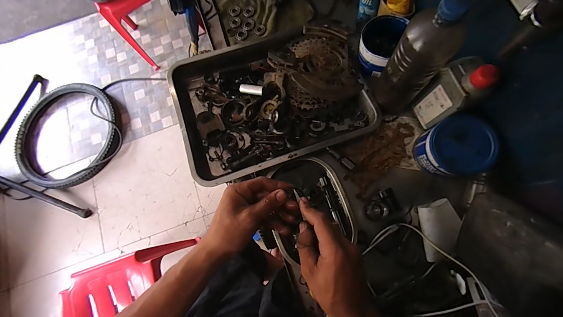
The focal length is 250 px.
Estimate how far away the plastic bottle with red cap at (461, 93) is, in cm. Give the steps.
Edges: (414, 114), (497, 67)
True span ≈ 16.8 cm
Apparent span = sqrt((497 - 414)^2 + (114 - 67)^2) = 95 px
Distance = focal length * true span / apparent span = 250 * 16.8 / 95 = 44.2 cm
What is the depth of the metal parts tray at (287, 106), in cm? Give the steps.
Edges: (184, 144), (367, 88)
True span ≈ 40.7 cm
Apparent span = sqrt((367 - 184)^2 + (144 - 88)^2) = 191 px
Distance = focal length * true span / apparent span = 250 * 40.7 / 191 = 53.3 cm
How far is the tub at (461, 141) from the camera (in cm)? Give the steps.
Edges: (414, 144), (499, 144)
True span ≈ 15.9 cm
Apparent span = 499 - 414 = 85 px
Distance = focal length * true span / apparent span = 250 * 15.9 / 85 = 46.8 cm
